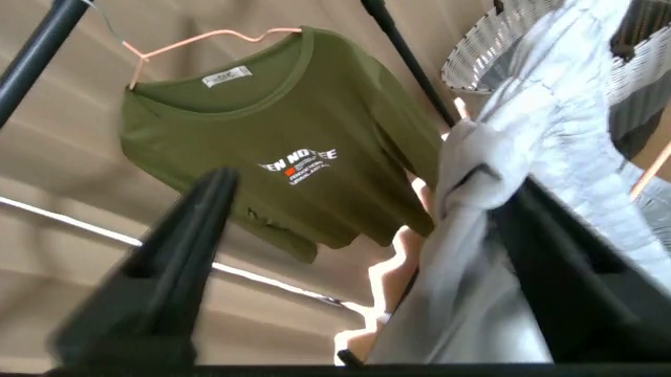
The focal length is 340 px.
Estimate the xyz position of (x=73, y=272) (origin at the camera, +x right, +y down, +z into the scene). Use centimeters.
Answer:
(-41.7, 13.5, 54.7)

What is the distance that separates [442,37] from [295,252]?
74.8 centimetres

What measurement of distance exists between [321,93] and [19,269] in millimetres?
511

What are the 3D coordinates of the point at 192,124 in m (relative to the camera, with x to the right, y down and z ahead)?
(-0.196, -0.092, 0.480)

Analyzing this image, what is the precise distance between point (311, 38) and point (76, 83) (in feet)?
1.11

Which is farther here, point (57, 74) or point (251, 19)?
point (251, 19)

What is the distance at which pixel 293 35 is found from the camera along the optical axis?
37.9 centimetres

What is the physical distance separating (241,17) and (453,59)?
0.60 m

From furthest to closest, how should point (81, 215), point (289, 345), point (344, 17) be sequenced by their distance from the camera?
point (289, 345) > point (344, 17) > point (81, 215)

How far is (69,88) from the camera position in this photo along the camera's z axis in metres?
0.46

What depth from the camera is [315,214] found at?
2.366ft

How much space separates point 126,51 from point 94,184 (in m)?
0.20

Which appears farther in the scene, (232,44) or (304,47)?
(232,44)

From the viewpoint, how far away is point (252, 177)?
595 mm

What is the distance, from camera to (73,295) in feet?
1.83

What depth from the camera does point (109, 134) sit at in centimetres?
51.1

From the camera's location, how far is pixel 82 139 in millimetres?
489

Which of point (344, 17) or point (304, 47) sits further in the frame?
point (344, 17)

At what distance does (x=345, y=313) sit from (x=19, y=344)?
802mm

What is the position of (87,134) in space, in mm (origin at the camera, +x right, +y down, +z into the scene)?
(-354, -79, 491)

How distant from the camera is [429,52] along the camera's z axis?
97.4cm

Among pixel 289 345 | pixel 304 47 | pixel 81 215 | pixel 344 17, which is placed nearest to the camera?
pixel 304 47

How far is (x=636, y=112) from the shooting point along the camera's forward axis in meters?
0.77
